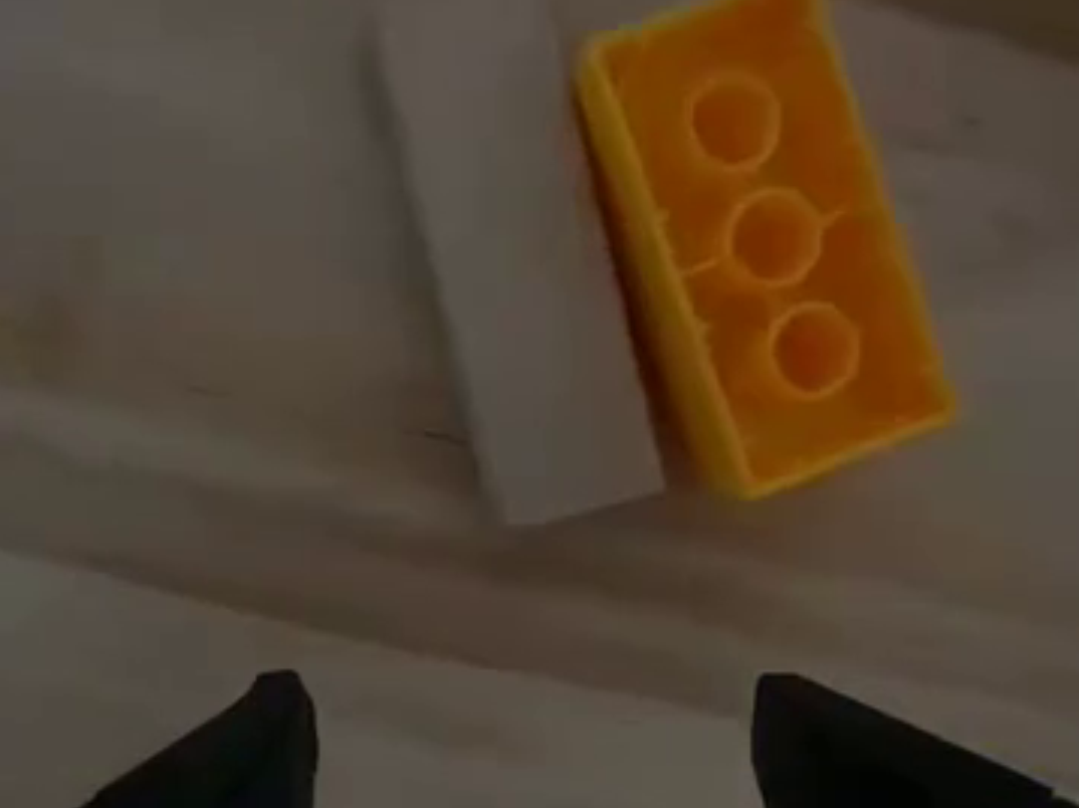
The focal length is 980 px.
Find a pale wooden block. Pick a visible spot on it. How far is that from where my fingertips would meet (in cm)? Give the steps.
Where the fingertips would meet: pixel (545, 716), depth ≈ 11.0 cm
Pale wooden block: pixel (471, 49), depth ≈ 14.6 cm
Ahead = object depth - fingertip depth = 14.6 - 11.0 = 3.6 cm
Right of the fingertips ≈ -0.8 cm
Down from the fingertips ≈ -9.4 cm
Straight-line distance = √(ahead² + right² + down²) = √(3.6² + (-0.8)² + (-9.4)²) = 10.1 cm
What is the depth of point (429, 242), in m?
0.147
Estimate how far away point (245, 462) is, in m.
0.151
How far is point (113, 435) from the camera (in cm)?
14.9
